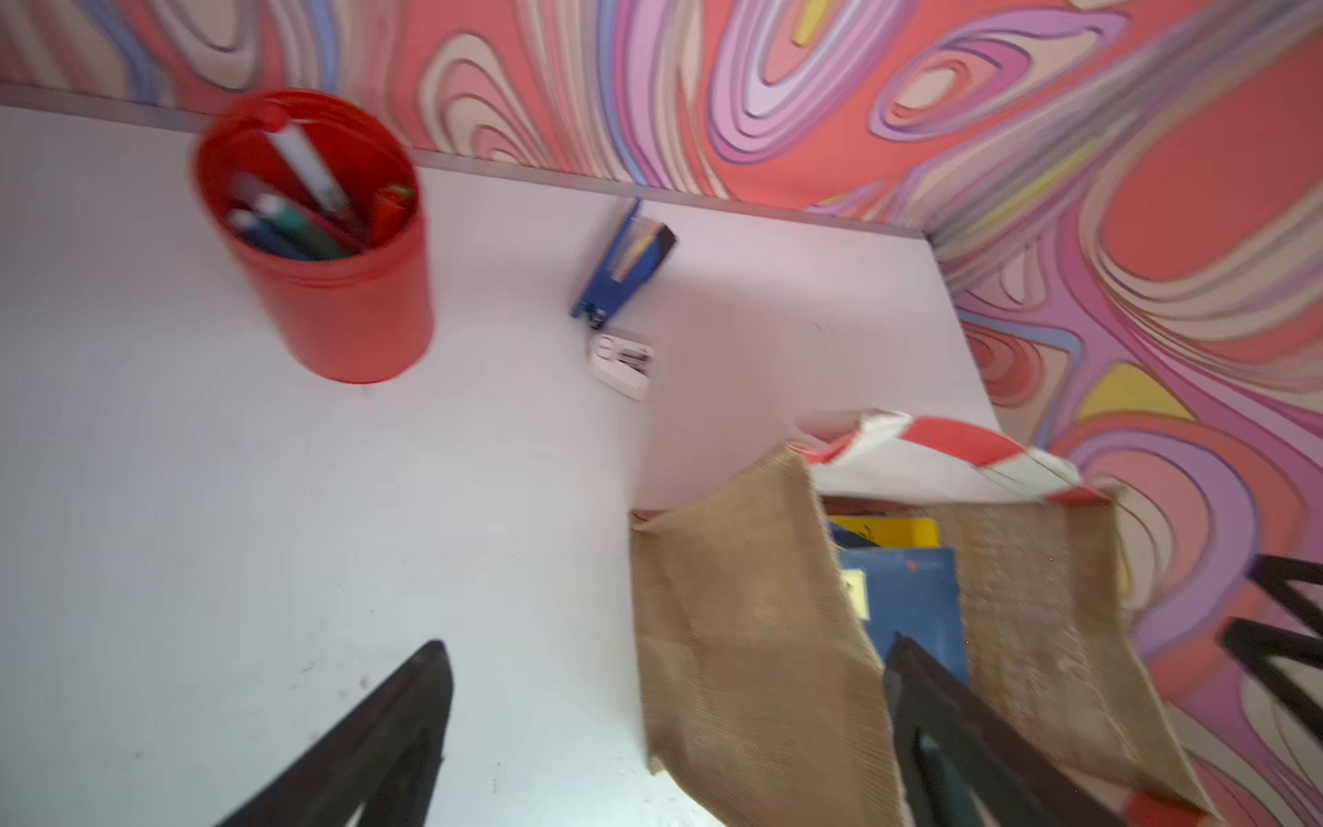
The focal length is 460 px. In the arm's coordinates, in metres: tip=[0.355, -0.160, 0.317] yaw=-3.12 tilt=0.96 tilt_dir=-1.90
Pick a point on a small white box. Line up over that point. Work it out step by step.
Small white box: pixel (622, 362)
Where the gripper would land: (489, 634)
Gap right in the image ≈ 0.085 m
Gap up in the image ≈ 0.216 m
Image right, in the arm's axes = (cos(yaw), sin(yaw)) = (cos(-3.12), sin(-3.12)) = (-1.000, -0.022)
Image up, in the arm's axes = (-sin(yaw), cos(yaw)) = (0.022, -1.000)
Move = gap right × image right + gap up × image up = 0.085 × (-1.000, -0.022) + 0.216 × (0.022, -1.000) = (-0.080, -0.218) m
New position = tip + move = (0.355, -0.160) + (-0.080, -0.218) = (0.275, -0.378) m
Length of the move = √((-0.080)² + (-0.218)²) = 0.232 m
Lined up already (within 0.02 m)? 0.232 ≥ 0.02, so no
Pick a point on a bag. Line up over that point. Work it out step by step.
Bag: pixel (752, 630)
Where the gripper would land: (489, 634)
Gap right in the image ≈ 0.124 m
Gap up in the image ≈ 0.002 m
Image right, in the arm's axes = (cos(yaw), sin(yaw)) = (cos(-3.12), sin(-3.12)) = (-1.000, -0.022)
Image up, in the arm's axes = (-sin(yaw), cos(yaw)) = (0.022, -1.000)
Move = gap right × image right + gap up × image up = 0.124 × (-1.000, -0.022) + 0.002 × (0.022, -1.000) = (-0.124, -0.005) m
New position = tip + move = (0.355, -0.160) + (-0.124, -0.005) = (0.231, -0.165) m
Length of the move = √((-0.124)² + (-0.005)²) = 0.124 m
Lined up already (within 0.02 m)? 0.124 ≥ 0.02, so no
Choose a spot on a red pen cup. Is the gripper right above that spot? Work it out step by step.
Red pen cup: pixel (321, 287)
Where the gripper would land: (489, 634)
Gap right in the image ≈ -0.124 m
Gap up in the image ≈ 0.162 m
Image right, in the arm's axes = (cos(yaw), sin(yaw)) = (cos(-3.12), sin(-3.12)) = (-1.000, -0.022)
Image up, in the arm's axes = (-sin(yaw), cos(yaw)) = (0.022, -1.000)
Move = gap right × image right + gap up × image up = -0.124 × (-1.000, -0.022) + 0.162 × (0.022, -1.000) = (0.128, -0.159) m
New position = tip + move = (0.355, -0.160) + (0.128, -0.159) = (0.483, -0.319) m
Length of the move = √(0.128² + (-0.159)²) = 0.204 m
Lined up (within 0.02 m)? 0.204 ≥ 0.02, so no
